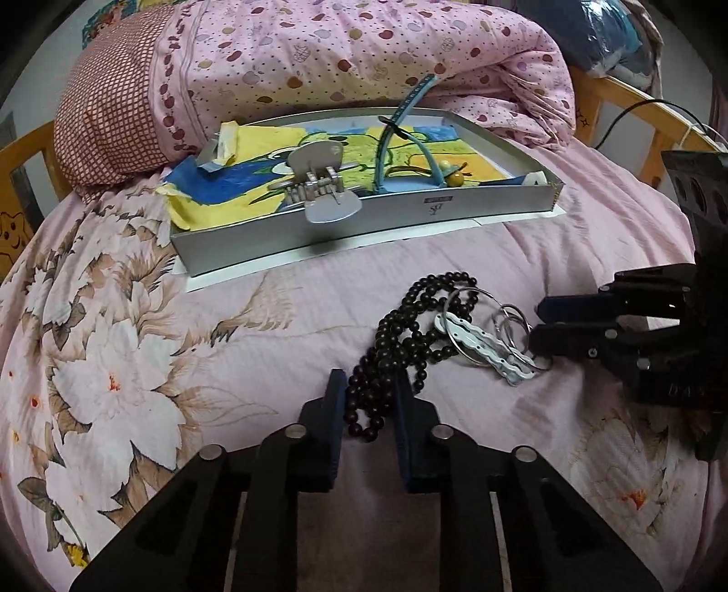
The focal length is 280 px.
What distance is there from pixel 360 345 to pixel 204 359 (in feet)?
0.264

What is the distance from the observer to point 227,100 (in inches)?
9.60

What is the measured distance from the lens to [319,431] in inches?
3.14

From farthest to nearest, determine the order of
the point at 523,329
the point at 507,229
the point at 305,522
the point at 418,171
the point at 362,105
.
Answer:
the point at 362,105
the point at 418,171
the point at 507,229
the point at 523,329
the point at 305,522

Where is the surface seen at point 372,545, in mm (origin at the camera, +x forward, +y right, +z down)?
(74, 3, 87)

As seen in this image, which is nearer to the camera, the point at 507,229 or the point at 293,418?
the point at 293,418

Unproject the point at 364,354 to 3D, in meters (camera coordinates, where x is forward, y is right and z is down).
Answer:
(0.129, -0.001, 0.022)

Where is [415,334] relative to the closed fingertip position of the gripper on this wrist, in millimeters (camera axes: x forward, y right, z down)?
(2, 24, -22)

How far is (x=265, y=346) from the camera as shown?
130 millimetres

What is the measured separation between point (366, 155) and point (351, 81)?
11.7cm

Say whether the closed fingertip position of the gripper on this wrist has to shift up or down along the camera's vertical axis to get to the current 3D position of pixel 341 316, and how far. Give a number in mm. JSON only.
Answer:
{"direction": "up", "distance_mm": 30}

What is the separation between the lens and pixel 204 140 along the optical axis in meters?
0.277

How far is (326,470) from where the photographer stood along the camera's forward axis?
0.215ft

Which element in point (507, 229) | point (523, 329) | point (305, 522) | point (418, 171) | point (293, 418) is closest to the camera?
point (305, 522)

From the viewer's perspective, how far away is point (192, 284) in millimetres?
161

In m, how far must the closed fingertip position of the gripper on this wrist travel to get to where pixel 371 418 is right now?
0.026

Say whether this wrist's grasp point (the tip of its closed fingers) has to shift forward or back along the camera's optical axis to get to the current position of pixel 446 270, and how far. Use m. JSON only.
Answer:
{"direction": "forward", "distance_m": 0.039}

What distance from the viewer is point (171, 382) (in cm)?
11.4

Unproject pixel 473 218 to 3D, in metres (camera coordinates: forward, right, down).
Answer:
(0.211, 0.090, -0.074)

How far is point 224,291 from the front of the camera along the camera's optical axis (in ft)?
0.511

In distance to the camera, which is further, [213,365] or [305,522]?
[213,365]

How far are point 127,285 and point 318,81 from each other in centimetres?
31.0

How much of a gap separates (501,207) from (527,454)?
20.6cm

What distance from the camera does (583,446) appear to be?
93mm

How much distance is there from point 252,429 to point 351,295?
87 mm

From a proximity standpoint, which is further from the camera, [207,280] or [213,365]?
[207,280]

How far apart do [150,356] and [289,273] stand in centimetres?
10.0
